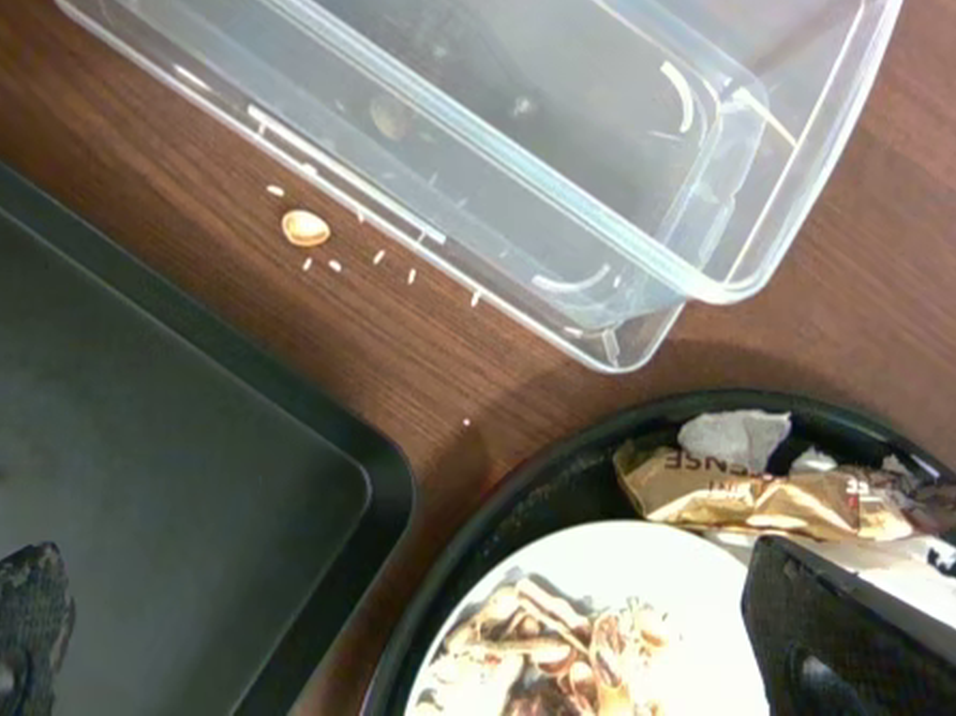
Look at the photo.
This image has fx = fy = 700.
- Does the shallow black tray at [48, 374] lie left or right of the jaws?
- left
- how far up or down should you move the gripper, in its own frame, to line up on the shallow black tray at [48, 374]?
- down: 6 cm
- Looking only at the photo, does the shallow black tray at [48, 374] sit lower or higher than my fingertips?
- higher
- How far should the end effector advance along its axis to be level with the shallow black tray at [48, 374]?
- roughly 17 cm
